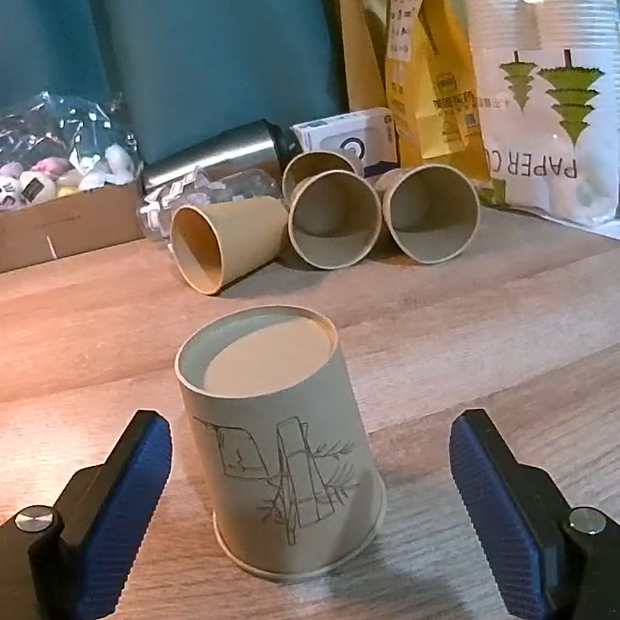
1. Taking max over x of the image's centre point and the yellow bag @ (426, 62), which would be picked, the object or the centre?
the object
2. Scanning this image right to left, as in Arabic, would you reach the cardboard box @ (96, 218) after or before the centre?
after
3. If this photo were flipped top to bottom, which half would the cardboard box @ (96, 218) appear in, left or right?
left
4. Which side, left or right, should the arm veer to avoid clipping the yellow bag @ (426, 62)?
left
